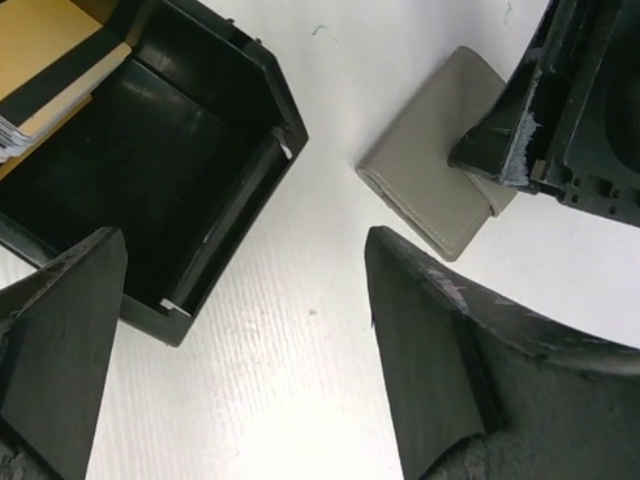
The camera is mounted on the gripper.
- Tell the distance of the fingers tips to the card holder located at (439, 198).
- About 211 mm
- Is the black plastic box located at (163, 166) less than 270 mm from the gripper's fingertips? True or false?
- True
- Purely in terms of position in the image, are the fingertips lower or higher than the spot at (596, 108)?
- Lower
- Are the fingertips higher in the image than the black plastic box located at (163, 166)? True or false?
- False
